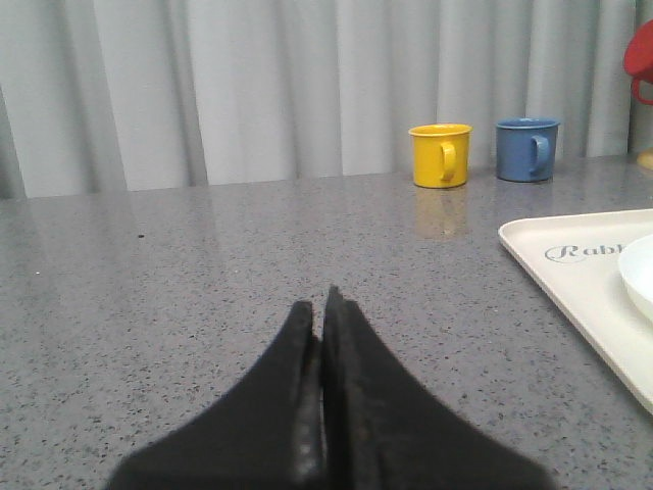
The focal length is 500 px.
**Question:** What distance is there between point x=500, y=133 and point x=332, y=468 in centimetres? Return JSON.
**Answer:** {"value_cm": 59.7}

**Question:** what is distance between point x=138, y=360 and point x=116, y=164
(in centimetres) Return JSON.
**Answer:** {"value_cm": 49.5}

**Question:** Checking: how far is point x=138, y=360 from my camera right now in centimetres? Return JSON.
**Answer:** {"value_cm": 30.7}

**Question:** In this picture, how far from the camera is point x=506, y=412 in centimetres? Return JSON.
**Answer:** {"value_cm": 23.6}

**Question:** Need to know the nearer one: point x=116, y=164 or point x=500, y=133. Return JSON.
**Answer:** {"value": "point x=500, y=133"}

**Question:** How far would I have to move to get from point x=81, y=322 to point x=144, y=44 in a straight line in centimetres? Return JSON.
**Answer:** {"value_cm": 44.0}

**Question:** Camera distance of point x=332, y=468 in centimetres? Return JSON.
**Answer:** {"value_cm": 8.9}

